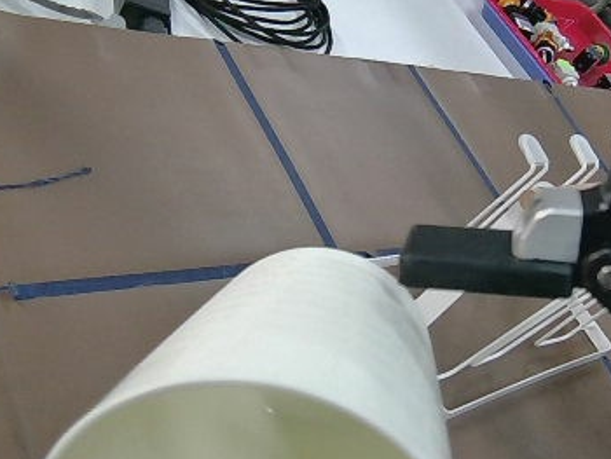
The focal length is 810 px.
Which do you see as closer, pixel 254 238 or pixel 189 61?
pixel 254 238

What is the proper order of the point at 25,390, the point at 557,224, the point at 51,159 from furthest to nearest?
the point at 51,159
the point at 25,390
the point at 557,224

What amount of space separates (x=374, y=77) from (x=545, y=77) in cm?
44.4

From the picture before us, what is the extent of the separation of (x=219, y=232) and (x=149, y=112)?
0.114 metres

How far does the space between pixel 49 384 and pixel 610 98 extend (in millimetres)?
893

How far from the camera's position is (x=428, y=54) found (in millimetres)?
1071

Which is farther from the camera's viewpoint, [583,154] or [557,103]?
[557,103]

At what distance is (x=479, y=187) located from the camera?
0.777 m

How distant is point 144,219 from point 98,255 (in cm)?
4.7

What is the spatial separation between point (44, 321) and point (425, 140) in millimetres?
431

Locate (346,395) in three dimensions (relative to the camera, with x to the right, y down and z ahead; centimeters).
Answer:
(0.7, 3.0, 14.5)

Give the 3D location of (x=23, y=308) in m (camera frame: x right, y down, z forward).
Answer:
(-0.154, 0.043, 0.466)

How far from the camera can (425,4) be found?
45.83 inches

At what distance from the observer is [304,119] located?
0.710 m

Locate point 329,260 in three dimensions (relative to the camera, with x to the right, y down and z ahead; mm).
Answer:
(6, 8, 207)

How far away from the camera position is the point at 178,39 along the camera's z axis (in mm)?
694

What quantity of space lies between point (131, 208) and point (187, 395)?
0.366m

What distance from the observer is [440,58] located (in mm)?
1081

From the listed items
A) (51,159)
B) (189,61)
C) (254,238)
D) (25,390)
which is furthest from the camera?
(189,61)

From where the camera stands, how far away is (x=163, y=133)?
612 millimetres

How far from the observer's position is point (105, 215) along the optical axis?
536mm

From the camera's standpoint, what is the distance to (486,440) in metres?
0.567

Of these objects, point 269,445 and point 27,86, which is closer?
point 269,445
